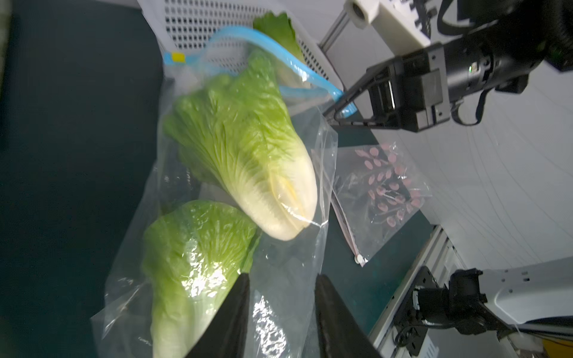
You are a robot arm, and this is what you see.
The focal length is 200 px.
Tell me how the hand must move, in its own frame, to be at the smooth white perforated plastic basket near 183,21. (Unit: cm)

Left: 17.6cm, up: 15.1cm, forward: 36.8cm.

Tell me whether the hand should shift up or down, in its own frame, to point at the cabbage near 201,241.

Down.

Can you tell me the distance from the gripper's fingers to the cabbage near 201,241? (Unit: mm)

About 80mm.

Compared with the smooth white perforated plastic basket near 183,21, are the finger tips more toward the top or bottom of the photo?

Bottom.

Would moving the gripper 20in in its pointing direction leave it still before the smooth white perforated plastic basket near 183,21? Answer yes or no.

No.

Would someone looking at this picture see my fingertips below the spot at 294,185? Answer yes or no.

Yes.

